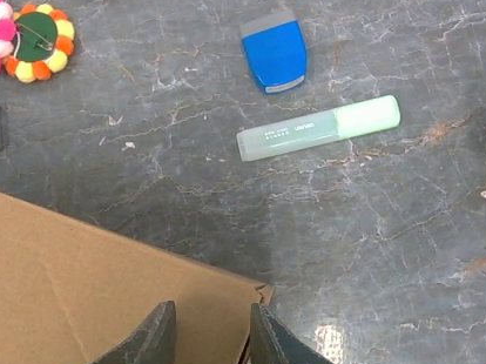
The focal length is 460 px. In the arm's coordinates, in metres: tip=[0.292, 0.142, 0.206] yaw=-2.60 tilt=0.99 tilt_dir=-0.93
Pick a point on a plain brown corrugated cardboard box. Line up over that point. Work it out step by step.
Plain brown corrugated cardboard box: pixel (7, 287)
Where the gripper would land: (221, 312)
Offset right in the picture ≈ -0.085 m
Offset up in the picture ≈ 0.010 m
Picture right, in the arm's axes = (cos(yaw), sin(yaw)) = (cos(-2.60), sin(-2.60)) = (-0.857, -0.516)
Picture up, in the arm's axes = (-sin(yaw), cos(yaw)) = (0.516, -0.857)
Move = offset right × picture right + offset up × picture up = -0.085 × (-0.857, -0.516) + 0.010 × (0.516, -0.857) = (0.078, 0.035) m
Target = tip + move = (0.292, 0.142) + (0.078, 0.035) = (0.370, 0.177) m
Length of the move = √(0.078² + 0.035²) = 0.085 m
Lined up before moving (within 0.02 m)? 0.085 ≥ 0.02, so no
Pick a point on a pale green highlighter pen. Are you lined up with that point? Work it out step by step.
Pale green highlighter pen: pixel (376, 114)
Where the gripper would land: (221, 312)
Offset right in the picture ≈ 0.090 m
Offset up in the picture ≈ 0.136 m
Picture right, in the arm's axes = (cos(yaw), sin(yaw)) = (cos(-2.60), sin(-2.60)) = (-0.857, -0.516)
Picture up, in the arm's axes = (-sin(yaw), cos(yaw)) = (0.516, -0.857)
Move = offset right × picture right + offset up × picture up = 0.090 × (-0.857, -0.516) + 0.136 × (0.516, -0.857) = (-0.007, -0.163) m
Target = tip + move = (0.292, 0.142) + (-0.007, -0.163) = (0.285, -0.021) m
Length of the move = √((-0.007)² + (-0.163)²) = 0.163 m
Lined up (within 0.02 m)? 0.163 ≥ 0.02, so no
